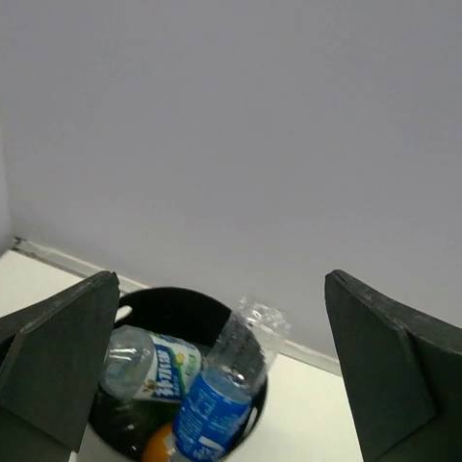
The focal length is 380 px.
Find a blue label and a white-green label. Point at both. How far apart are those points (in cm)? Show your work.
Blue label: at (208, 421), depth ≈ 35.7 cm
White-green label: at (176, 361), depth ≈ 38.1 cm
Difference across the image ≈ 6.0 cm
Depth difference = 38.1 − 35.7 = 2.4 cm
Total distance = √(difference across the image² + depth difference²) = √(6.0² + 2.4²) = 6.5 cm
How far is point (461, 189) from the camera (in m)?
0.49
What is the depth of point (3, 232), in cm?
70.2
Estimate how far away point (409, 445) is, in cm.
8.2
